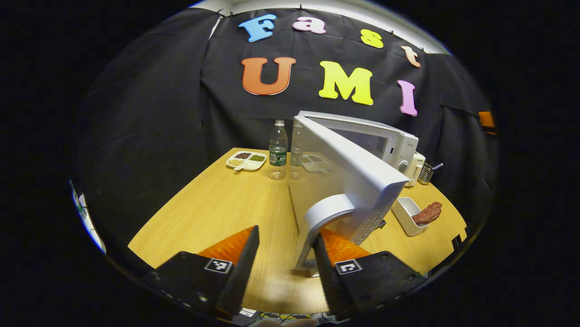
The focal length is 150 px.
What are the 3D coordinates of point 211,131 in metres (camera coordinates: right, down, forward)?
(-0.444, -0.225, 0.721)

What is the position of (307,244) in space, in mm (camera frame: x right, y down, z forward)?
(17, 83, 118)

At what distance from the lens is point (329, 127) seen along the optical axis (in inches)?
13.62

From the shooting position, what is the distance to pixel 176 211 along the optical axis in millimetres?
273

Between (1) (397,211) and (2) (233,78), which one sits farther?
(2) (233,78)

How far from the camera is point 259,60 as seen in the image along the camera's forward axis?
0.576 metres

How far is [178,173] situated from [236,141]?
1.307ft

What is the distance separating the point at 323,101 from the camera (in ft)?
2.278

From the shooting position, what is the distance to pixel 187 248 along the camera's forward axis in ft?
0.621

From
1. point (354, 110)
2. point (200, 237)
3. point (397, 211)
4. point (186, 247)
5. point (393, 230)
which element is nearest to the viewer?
point (186, 247)

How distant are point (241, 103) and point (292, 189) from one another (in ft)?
1.971

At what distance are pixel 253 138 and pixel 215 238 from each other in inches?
24.57

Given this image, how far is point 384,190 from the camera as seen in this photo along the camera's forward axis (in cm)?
7.8

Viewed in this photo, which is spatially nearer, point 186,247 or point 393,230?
point 186,247

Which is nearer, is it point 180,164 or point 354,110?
point 180,164

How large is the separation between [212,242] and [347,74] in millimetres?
989

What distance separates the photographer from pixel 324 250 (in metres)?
0.090

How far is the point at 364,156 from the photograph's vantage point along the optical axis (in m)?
0.115

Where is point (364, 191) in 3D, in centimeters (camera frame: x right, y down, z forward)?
(5.5, 2.1, 9.4)

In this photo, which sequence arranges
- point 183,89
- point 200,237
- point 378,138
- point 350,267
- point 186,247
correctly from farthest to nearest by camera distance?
point 183,89
point 378,138
point 200,237
point 186,247
point 350,267

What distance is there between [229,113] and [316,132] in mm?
669

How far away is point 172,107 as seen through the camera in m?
0.486

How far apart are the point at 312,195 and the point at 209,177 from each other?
0.387 meters
